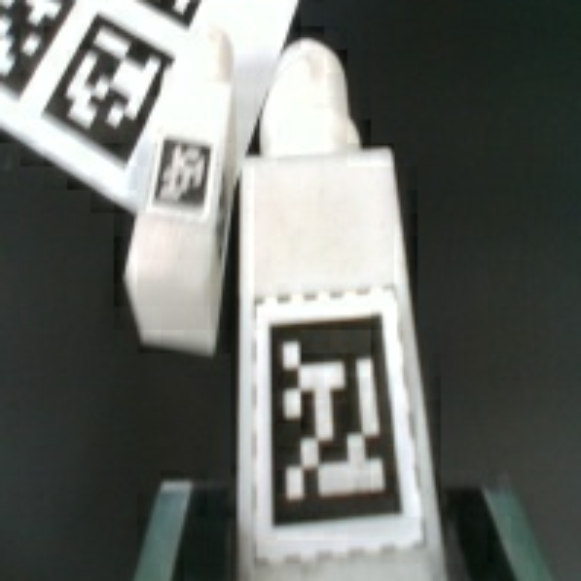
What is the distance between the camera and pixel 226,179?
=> 19.7 centimeters.
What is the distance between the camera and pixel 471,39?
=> 26.3 centimeters.
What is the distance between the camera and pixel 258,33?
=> 25.4 centimeters.
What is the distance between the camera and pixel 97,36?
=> 24.6 centimeters.
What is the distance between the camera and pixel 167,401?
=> 18.8 centimeters.
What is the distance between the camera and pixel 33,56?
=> 24.0 centimeters.
